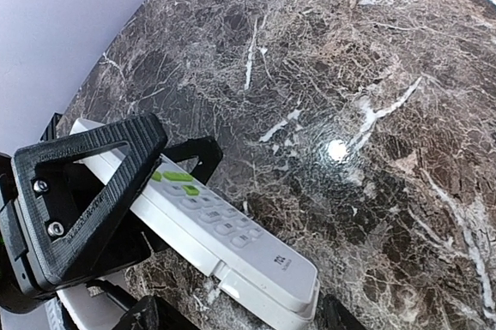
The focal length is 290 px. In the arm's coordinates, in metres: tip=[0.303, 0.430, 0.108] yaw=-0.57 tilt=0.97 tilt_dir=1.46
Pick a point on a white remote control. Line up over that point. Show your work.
White remote control: pixel (260, 272)
Going straight down, the gripper lands at: (243, 309)
Gap right in the image ≈ 0.008 m
Gap up in the image ≈ 0.013 m
Image right, in the arm's axes = (cos(yaw), sin(yaw)) = (cos(-0.57), sin(-0.57)) = (0.842, -0.540)
Image up, in the arm's axes = (-sin(yaw), cos(yaw)) = (0.540, 0.842)
Move = gap right × image right + gap up × image up = 0.008 × (0.842, -0.540) + 0.013 × (0.540, 0.842) = (0.014, 0.007) m
Target = tip + move = (0.303, 0.430) + (0.014, 0.007) = (0.317, 0.437) m
Distance to move = √(0.014² + 0.007²) = 0.016 m
Already lined up (within 0.02 m)? 0.016 < 0.02, so yes
